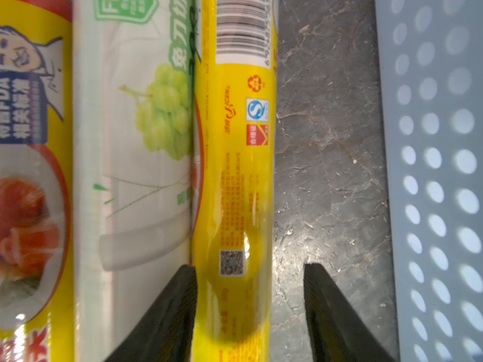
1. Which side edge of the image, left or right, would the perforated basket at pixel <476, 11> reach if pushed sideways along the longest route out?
left
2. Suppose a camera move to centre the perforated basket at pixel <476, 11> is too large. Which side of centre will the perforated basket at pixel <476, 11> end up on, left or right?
left
